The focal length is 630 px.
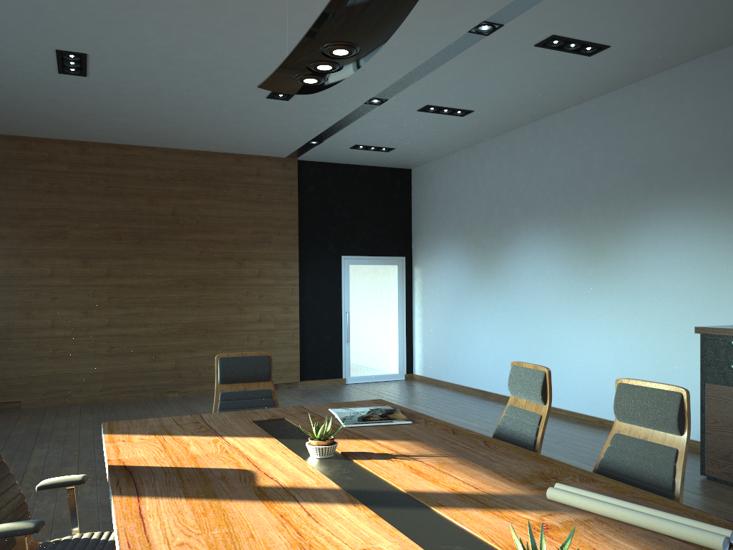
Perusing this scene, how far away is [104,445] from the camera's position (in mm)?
3107

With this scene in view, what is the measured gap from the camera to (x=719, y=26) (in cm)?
525

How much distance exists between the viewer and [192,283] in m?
9.58

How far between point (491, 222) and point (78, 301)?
595 cm

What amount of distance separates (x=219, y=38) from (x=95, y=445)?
4.14 meters

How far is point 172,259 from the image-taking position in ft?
31.0

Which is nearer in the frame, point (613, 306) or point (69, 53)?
point (69, 53)

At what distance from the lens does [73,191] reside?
890 cm

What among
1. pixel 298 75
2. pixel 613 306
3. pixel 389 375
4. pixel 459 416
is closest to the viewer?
pixel 298 75

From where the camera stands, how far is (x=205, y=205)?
380 inches

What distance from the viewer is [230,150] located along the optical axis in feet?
31.6

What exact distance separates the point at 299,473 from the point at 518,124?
6812 mm

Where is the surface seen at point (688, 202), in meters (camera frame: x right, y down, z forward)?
(3.09, -0.98, 6.09)

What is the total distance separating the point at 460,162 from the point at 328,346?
365 centimetres

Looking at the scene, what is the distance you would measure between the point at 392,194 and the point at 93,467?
22.9 feet

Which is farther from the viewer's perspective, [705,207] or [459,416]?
[459,416]

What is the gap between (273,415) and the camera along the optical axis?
12.5 feet

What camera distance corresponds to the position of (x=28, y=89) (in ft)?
22.0

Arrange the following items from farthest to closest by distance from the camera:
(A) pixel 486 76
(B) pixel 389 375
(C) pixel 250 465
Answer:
(B) pixel 389 375 > (A) pixel 486 76 > (C) pixel 250 465

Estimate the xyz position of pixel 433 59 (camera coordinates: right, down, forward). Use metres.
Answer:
(0.63, -2.30, 5.94)

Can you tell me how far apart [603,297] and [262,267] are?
17.1ft

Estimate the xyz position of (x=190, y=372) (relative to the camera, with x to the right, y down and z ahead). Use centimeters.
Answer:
(-267, 103, 958)

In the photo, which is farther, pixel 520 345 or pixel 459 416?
pixel 520 345
